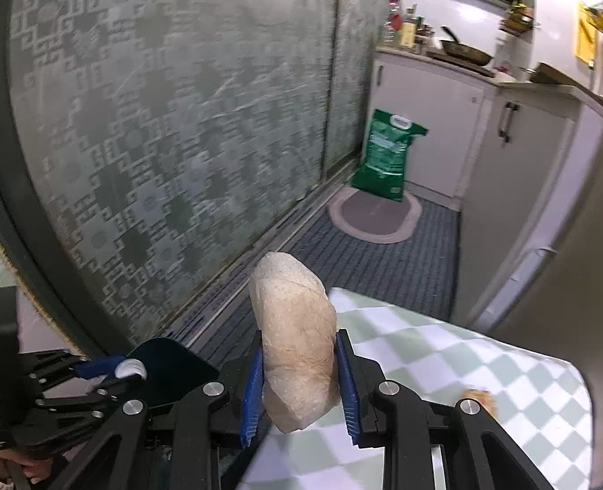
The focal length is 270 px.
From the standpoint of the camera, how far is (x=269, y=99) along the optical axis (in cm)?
58.5

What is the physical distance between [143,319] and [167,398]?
0.17 m

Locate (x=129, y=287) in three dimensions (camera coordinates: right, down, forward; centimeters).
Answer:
(-30.9, 7.1, 41.5)

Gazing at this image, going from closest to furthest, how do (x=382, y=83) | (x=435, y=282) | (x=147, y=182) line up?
(x=147, y=182) → (x=435, y=282) → (x=382, y=83)

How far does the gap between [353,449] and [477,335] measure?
0.16 meters

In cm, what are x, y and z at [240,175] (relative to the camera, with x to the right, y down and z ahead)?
(-14.0, -16.4, 61.2)

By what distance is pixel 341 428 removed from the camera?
14.7 cm

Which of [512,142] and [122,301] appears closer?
[122,301]

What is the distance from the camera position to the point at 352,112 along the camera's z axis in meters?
1.19

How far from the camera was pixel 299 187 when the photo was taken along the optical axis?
920 mm

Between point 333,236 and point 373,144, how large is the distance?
0.53m

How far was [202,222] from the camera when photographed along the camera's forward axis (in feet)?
1.80

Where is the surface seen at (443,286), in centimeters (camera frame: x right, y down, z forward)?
(50.0, 14.0, 86.0)

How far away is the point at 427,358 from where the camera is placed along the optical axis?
0.612ft

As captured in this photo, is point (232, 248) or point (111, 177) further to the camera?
point (232, 248)

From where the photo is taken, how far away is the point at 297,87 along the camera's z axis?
0.67 m

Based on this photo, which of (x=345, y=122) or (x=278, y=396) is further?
(x=345, y=122)

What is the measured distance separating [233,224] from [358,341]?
1.714 ft

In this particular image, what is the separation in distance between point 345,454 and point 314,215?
37.98 inches

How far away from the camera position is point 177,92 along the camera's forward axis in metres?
0.36

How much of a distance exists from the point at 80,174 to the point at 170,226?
215mm

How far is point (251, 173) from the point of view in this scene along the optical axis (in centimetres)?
64.5

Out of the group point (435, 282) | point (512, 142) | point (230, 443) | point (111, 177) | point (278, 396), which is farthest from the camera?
point (435, 282)
